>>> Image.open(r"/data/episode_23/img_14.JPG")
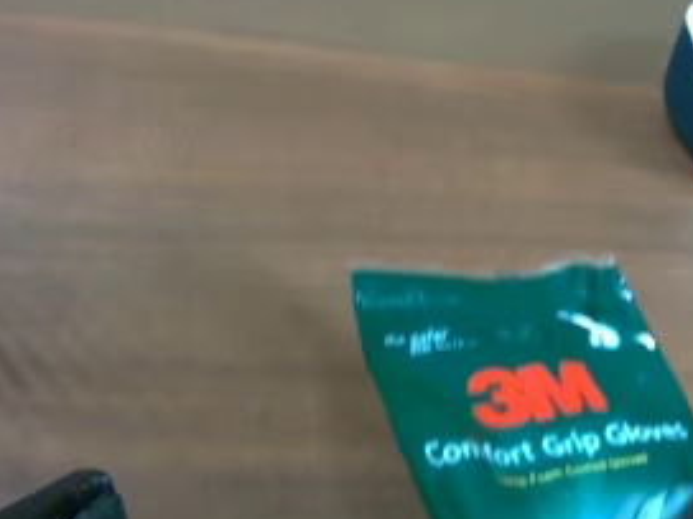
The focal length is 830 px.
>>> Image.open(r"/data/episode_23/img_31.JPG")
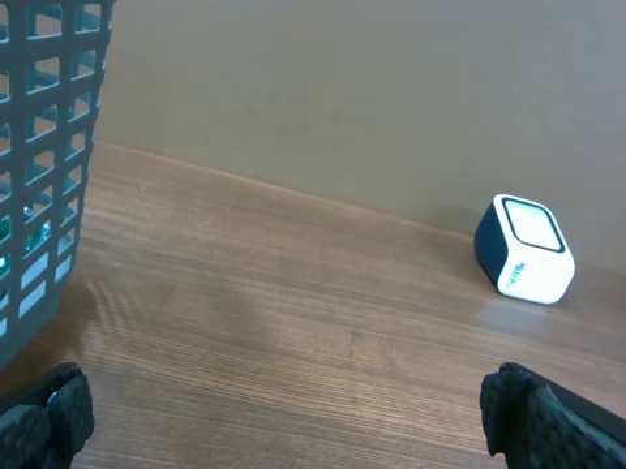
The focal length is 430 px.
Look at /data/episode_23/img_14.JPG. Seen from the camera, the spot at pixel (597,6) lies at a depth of 60.3 centimetres.
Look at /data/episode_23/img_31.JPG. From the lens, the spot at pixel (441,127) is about 58.7 centimetres away.
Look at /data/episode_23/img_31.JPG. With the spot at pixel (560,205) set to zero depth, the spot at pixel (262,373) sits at -31.8 centimetres.
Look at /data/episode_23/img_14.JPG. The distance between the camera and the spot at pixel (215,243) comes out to 43.5 centimetres.
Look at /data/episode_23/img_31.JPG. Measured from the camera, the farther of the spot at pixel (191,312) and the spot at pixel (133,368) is the spot at pixel (191,312).
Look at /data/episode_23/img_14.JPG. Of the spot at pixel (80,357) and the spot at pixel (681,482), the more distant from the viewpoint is the spot at pixel (80,357).
